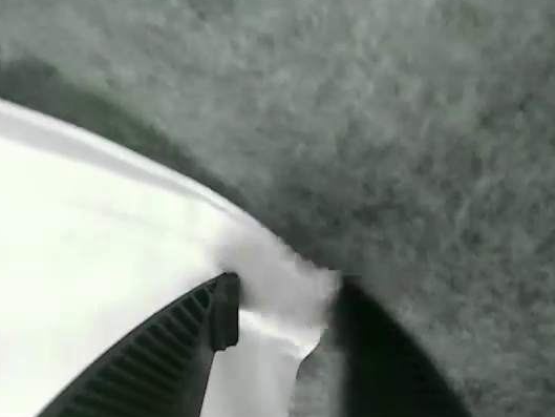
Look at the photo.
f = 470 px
Distance of the grey table at 430,96 from the lens? Report lengths in cm.
Answer:
9.9 cm
Distance of the spot at pixel 145,69 from the lens? Report lengths in cm.
Answer:
9.7 cm
Distance of the spot at pixel 270,106 from the lens? Report lengths in cm.
Answer:
10.0 cm
Distance of the spot at pixel 111,316 from the lens? Report lengths in cm.
Answer:
12.6 cm
Distance of the spot at pixel 453,345 from the lens? Report lengths in cm.
Answer:
13.0 cm
Distance of the spot at pixel 36,236 from the lens? Report lengths in cm.
Answer:
10.9 cm
